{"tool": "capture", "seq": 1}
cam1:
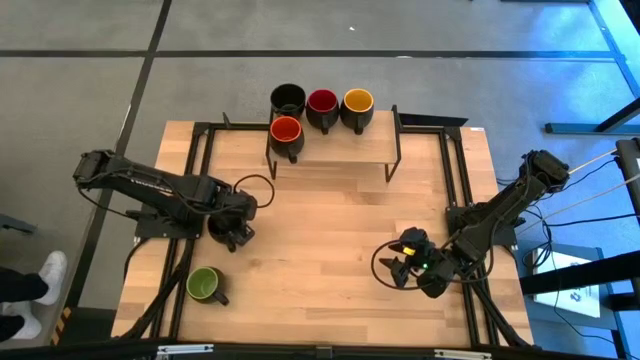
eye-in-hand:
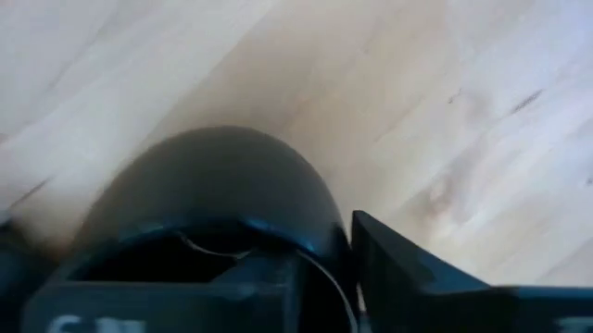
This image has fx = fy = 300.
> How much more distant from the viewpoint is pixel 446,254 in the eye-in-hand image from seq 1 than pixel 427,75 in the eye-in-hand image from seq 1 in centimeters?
It's 4.5 centimetres deeper.
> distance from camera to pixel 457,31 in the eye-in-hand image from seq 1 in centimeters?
About 16.4 centimetres from the camera.
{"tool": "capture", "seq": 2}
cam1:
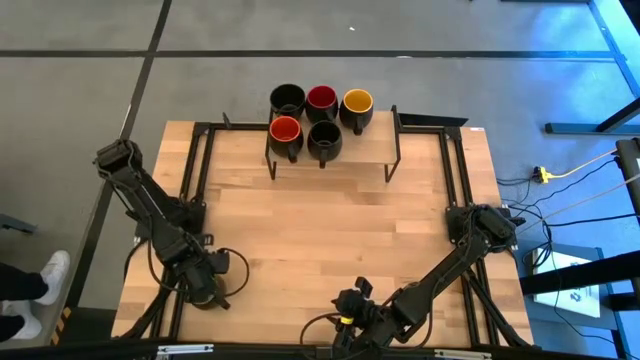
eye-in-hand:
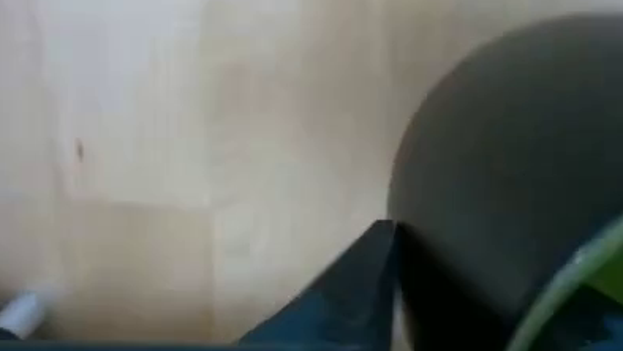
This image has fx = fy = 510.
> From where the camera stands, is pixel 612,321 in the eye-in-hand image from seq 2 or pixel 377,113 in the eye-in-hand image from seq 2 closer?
That's pixel 612,321 in the eye-in-hand image from seq 2.
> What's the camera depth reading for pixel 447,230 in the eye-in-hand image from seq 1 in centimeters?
About 20.7 centimetres from the camera.
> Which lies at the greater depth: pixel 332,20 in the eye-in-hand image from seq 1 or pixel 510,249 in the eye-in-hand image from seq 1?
Pixel 510,249 in the eye-in-hand image from seq 1 lies farther out.
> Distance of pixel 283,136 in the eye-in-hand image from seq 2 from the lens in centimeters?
Estimated at 16.1 centimetres.
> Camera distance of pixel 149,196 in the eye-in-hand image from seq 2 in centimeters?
16.9 centimetres or so.
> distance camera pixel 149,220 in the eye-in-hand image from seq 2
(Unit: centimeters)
Around 17.2 centimetres.
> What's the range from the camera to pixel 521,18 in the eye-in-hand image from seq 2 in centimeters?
It's about 14.3 centimetres away.
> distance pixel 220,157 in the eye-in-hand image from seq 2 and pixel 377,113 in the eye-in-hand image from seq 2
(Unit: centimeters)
About 5.0 centimetres apart.
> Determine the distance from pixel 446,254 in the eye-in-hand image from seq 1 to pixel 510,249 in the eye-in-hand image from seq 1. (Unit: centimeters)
5.3 centimetres or so.
